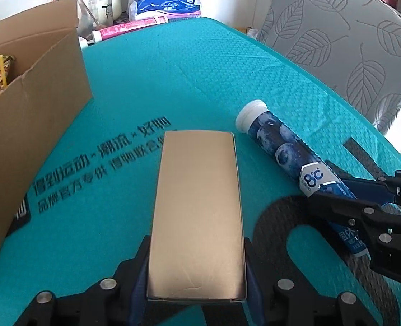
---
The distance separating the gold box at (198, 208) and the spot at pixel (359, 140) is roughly 0.22 m.
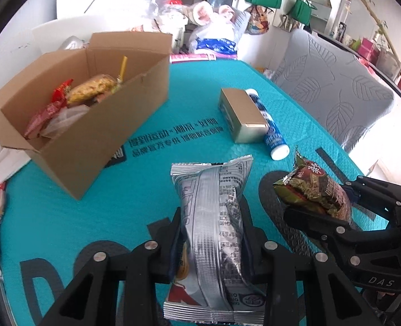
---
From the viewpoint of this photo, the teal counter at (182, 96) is 0.31 m away.
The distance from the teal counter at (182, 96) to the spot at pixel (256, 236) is 0.29 m.
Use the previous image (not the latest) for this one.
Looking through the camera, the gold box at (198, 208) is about 0.10 m away.
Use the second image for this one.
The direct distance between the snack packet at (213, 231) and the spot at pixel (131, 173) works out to 0.15 m.
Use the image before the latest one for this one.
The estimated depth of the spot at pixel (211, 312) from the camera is 0.11 m.
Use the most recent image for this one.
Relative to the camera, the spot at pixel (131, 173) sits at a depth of 0.20 m.
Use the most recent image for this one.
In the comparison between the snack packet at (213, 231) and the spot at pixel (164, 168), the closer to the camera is the snack packet at (213, 231).
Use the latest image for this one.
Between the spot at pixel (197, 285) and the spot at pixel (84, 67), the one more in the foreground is the spot at pixel (197, 285).
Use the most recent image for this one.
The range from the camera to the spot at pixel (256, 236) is 0.08 m.
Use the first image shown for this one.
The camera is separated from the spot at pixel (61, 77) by 0.16 m.
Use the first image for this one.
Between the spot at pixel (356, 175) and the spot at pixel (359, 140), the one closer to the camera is the spot at pixel (356, 175).
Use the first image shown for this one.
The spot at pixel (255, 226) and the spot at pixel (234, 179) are 0.05 m apart.
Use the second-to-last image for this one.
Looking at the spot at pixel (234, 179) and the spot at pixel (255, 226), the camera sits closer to the spot at pixel (234, 179).
